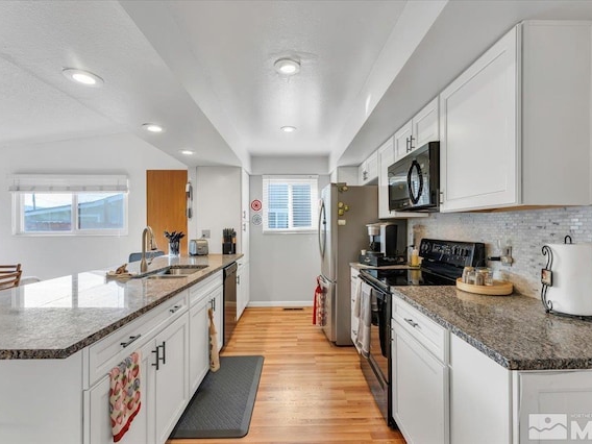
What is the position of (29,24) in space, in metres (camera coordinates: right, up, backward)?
(-1.11, 0.83, -1.27)

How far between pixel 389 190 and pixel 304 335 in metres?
2.01

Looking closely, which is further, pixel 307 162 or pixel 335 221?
pixel 307 162

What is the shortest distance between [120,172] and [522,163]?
17.4ft

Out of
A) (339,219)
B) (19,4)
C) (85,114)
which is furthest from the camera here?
(85,114)

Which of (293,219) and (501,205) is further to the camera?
(293,219)

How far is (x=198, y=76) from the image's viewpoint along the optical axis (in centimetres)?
203

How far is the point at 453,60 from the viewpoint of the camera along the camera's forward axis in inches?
57.6

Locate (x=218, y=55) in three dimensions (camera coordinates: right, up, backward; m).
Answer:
(-0.51, 1.09, -1.96)

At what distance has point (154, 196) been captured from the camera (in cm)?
485

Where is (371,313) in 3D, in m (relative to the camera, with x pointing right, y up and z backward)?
(0.55, -0.66, -2.13)

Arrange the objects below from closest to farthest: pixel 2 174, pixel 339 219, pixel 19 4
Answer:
pixel 19 4 → pixel 339 219 → pixel 2 174

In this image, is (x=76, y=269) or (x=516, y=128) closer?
(x=516, y=128)

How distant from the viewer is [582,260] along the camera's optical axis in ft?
3.72

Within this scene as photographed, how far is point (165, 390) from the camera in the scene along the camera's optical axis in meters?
1.64

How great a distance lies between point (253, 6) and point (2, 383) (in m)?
1.84

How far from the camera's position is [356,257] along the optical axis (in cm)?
319

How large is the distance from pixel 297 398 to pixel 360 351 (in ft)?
2.01

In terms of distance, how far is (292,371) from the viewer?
8.69ft

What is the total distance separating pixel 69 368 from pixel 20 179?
17.9 ft

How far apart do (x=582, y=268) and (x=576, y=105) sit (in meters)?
0.66

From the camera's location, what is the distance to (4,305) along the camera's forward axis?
1.39m

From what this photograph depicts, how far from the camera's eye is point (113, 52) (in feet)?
4.78
